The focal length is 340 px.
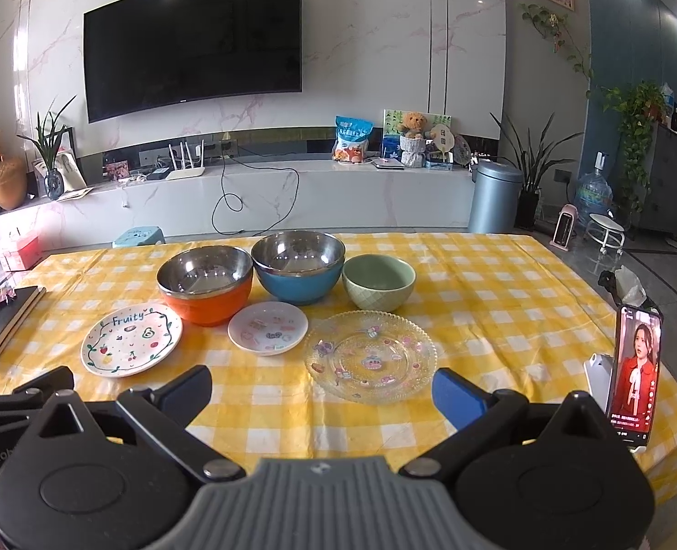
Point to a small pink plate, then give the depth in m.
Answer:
[267, 328], 0.397 m

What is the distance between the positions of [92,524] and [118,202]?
1.795 m

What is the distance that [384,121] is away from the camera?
1.629m

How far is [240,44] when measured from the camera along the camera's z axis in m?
1.280

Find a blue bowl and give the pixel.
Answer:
[299, 266]

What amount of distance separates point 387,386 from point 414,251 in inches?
12.32

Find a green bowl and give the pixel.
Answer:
[378, 282]

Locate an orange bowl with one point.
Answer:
(207, 283)

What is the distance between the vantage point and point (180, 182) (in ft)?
4.699

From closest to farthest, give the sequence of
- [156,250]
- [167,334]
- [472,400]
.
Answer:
[472,400]
[167,334]
[156,250]

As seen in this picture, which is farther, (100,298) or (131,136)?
(131,136)

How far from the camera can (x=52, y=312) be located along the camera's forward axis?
401 mm

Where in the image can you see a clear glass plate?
[370, 355]

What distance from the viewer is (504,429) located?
0.229 feet

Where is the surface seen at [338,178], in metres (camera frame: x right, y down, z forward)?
(0.003, -0.439, 1.528)

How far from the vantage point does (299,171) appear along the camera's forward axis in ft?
4.903

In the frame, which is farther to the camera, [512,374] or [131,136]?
[131,136]

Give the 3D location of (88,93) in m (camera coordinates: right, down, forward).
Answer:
(-1.279, -0.968, 1.235)

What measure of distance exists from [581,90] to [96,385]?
8.592ft

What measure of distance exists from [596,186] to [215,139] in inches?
90.27

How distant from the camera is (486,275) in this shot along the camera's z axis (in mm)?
526

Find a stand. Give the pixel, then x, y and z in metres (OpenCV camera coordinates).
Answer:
(600, 377), at (0.312, 0.116, 0.304)

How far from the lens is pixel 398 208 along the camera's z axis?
1627 mm
